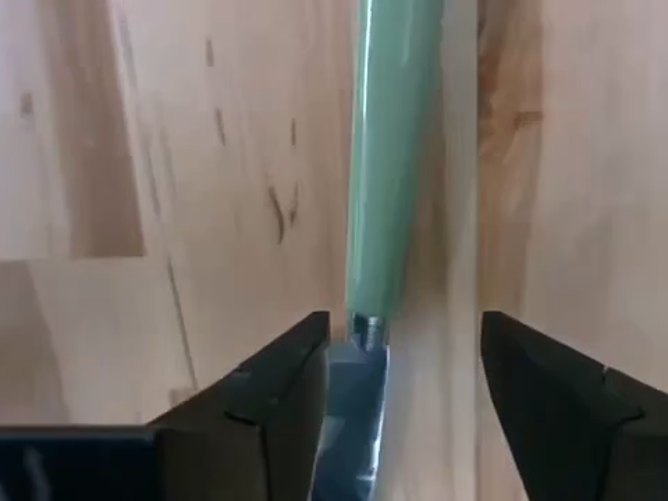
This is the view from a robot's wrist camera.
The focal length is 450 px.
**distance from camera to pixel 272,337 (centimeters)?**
12.7 centimeters

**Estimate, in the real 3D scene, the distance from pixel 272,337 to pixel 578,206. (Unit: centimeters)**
8.9 centimeters

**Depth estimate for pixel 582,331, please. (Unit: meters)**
0.117 meters

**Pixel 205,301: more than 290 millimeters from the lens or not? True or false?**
false

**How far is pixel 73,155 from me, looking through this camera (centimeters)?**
12.3 centimeters

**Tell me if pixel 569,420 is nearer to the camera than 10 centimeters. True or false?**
true

